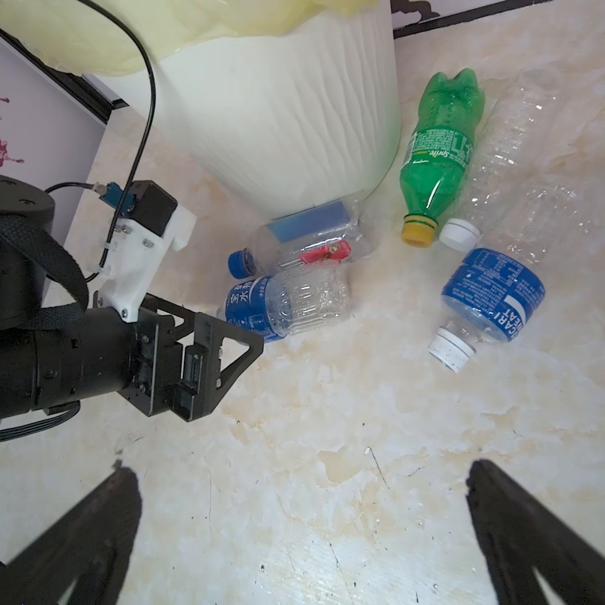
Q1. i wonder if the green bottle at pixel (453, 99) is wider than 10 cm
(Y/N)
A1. N

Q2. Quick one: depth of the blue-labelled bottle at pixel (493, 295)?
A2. 25.2 cm

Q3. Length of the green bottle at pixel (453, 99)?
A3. 16.5 cm

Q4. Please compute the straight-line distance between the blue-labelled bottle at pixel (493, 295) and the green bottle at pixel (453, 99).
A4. 18.4 cm

